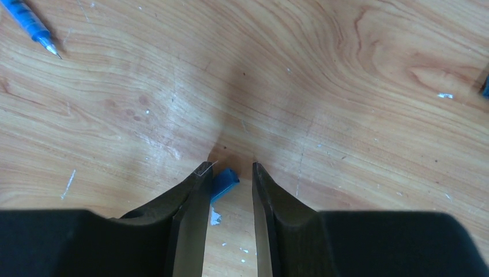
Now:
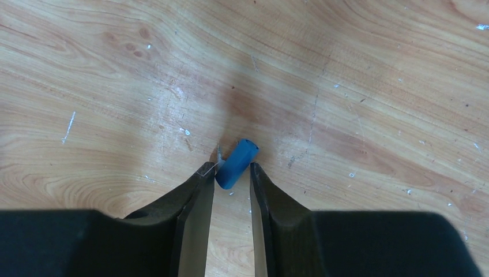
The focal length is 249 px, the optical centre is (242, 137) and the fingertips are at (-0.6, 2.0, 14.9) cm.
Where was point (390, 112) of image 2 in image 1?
[368, 168]
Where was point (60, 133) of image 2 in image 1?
[59, 190]
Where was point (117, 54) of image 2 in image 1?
[117, 118]
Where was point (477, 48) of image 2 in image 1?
[440, 113]
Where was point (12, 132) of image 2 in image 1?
[12, 189]
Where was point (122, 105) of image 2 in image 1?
[121, 164]
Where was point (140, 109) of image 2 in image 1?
[138, 167]
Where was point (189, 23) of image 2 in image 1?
[185, 92]
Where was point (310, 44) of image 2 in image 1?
[295, 110]
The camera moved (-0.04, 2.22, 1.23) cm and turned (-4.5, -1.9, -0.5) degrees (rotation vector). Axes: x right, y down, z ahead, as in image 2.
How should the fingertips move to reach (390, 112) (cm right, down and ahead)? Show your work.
Same point in image 1: (368, 168)
Lens distortion: small
With the camera's turn undone = (368, 168) rotated by (4.5, 1.9, 0.5) degrees = (377, 150)
Disparity in y = 150 - 112 = 38 px
Pixels from centre = 150 - 137 = 13 px
Depth = (focal length · move down - pixels from centre · move ahead) / disparity = (249 · 2.22 - 13 · 1.23) / 38 = (552.78 - 15.99) / 38 = 536.79 / 38 = 14.1 cm
Right of the camera = (x - centre x) · depth / focal length = (390 - 242) · 14.1 / 249 = 8.4 cm
Down from the camera = (y - centre y) · depth / focal length = (112 - 137) · 14.1 / 249 = -1.4 cm
From the fingertips = (right, down, depth) - fingertips = (8.4, -1.4, 14.1) - (-0.6, 2.0, 14.9) = (9.0, -3.4, -0.8) cm
Would closing now pinch that exact spot? no
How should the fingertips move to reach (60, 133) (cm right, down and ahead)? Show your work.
Same point in image 1: (59, 190)
Lens distortion: small
With the camera's turn undone = (59, 190) rotated by (4.5, 1.9, 0.5) degrees = (73, 167)
Disparity in y = 167 - 133 = 34 px
Pixels from centre = 167 - 137 = 30 px
Depth = (focal length · move down - pixels from centre · move ahead) / disparity = (249 · 2.22 - 30 · 1.23) / 34 = (552.78 - 36.9) / 34 = 515.88 / 34 = 15.2 cm
Right of the camera ≈ -11.3 cm
Down from the camera ≈ -0.2 cm
From the fingertips = (right, down, depth) - fingertips = (-11.3, -0.2, 15.2) - (-0.6, 2.0, 14.9) = (-10.7, -2.2, 0.3) cm
Would closing now pinch that exact spot? no
